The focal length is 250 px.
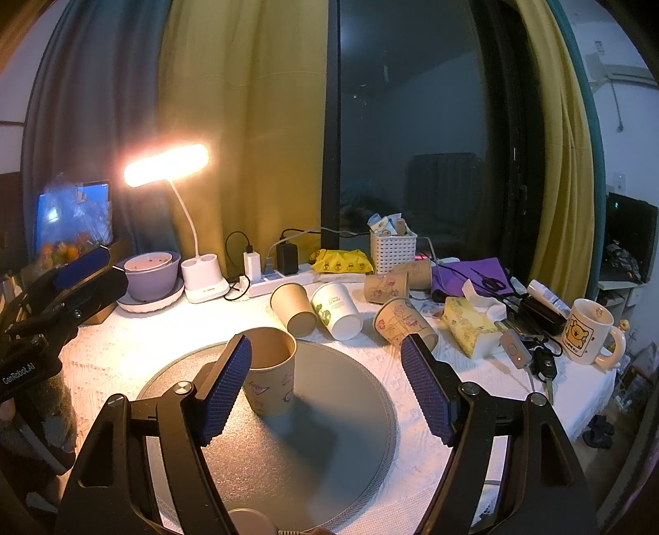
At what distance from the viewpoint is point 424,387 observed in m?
0.085

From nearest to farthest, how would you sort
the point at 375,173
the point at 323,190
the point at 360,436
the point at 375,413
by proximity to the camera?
the point at 360,436
the point at 375,413
the point at 323,190
the point at 375,173

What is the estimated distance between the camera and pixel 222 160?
48.6 cm

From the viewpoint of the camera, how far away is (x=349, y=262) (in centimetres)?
59.0

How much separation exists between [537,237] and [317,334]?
38.89 inches

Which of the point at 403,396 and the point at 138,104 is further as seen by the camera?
the point at 138,104

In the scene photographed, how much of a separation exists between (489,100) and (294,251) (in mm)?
1138

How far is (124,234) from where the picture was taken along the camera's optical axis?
0.508m

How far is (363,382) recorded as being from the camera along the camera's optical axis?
29.5 centimetres

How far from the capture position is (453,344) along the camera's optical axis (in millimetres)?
354

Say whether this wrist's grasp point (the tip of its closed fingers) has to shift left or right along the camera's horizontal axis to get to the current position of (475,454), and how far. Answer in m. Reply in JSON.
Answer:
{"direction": "right", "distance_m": 0.038}

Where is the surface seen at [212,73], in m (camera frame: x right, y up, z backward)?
(-0.240, 0.417, -0.379)

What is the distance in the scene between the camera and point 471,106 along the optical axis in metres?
0.814

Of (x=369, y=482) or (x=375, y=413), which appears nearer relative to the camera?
(x=369, y=482)

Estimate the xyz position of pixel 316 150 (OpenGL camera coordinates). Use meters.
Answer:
(-0.020, 0.265, -0.517)

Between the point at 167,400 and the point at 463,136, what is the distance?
118.3cm

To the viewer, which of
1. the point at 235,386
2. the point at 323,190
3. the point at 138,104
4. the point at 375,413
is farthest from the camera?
the point at 323,190

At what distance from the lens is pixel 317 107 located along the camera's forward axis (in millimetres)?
469

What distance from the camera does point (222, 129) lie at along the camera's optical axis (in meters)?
0.455

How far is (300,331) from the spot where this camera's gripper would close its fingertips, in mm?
275

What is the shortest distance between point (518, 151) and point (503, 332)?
91.9 cm

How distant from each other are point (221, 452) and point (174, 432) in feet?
0.664

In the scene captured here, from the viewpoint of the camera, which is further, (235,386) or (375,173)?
(375,173)

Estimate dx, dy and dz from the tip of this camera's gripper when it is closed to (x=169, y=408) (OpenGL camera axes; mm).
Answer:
(-50, -7, 70)

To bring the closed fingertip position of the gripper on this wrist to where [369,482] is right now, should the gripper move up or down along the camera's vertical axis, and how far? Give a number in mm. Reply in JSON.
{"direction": "down", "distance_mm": 156}

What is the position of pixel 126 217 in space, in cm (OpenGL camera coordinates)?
(-51.7, 13.6, -50.0)

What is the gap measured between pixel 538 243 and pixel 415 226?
1.839ft
